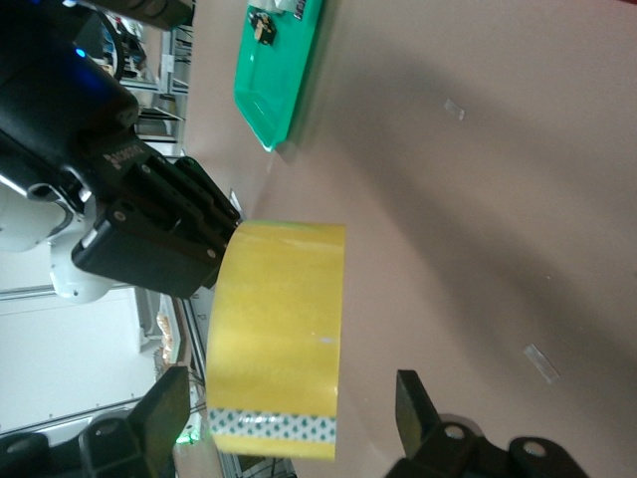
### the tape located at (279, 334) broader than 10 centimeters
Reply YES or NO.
NO.

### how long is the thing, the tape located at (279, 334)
9.8 centimeters.

